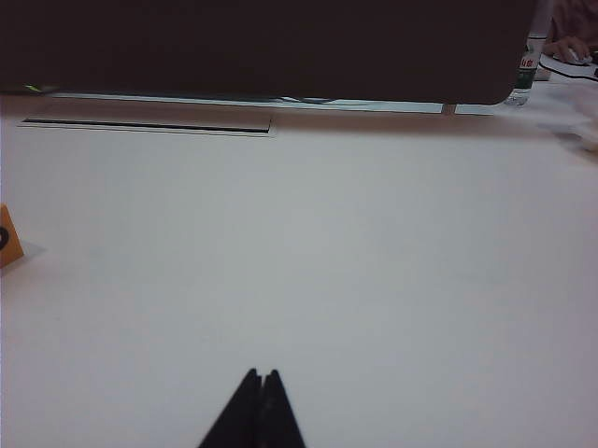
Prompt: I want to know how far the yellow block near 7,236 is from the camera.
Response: 349 millimetres from the camera.

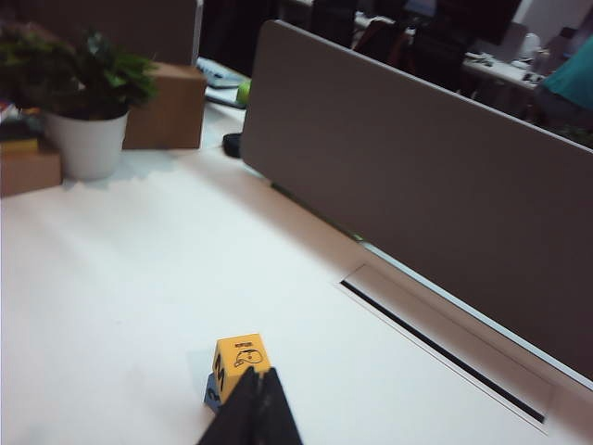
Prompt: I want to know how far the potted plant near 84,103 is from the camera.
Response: 758 millimetres from the camera.

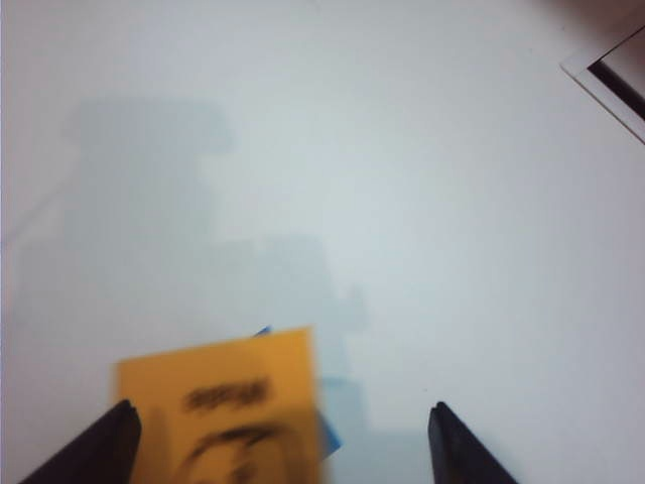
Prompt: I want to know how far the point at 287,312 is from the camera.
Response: 226 millimetres from the camera.

